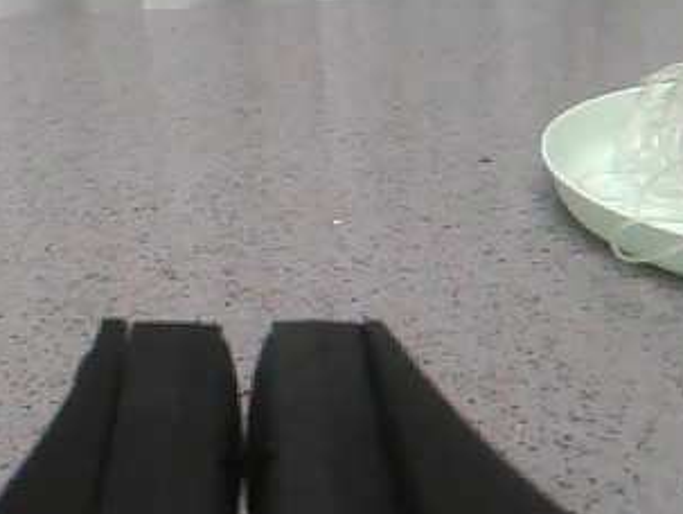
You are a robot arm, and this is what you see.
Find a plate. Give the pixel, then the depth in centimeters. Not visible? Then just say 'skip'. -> (582, 152), 45 centimetres
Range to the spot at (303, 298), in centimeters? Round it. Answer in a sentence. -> That's 36 centimetres.
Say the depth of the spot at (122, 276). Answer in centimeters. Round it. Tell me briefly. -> 38 centimetres, roughly.
